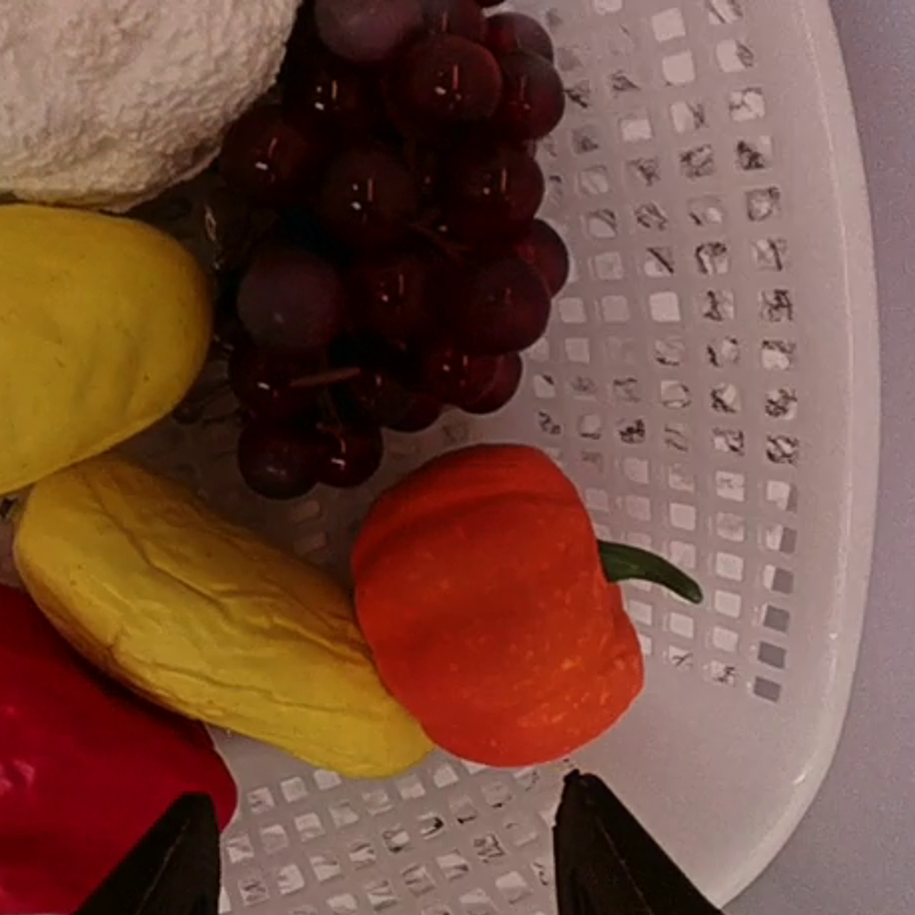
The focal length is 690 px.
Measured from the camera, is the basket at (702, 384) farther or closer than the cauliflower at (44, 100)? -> Farther
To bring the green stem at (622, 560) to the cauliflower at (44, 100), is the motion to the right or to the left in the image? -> Left
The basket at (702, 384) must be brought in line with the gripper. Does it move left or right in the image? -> Left
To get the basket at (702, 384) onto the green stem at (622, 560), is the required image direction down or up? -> Down
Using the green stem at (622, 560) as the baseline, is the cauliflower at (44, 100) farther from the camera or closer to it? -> Closer
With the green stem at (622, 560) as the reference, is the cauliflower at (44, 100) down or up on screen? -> Up
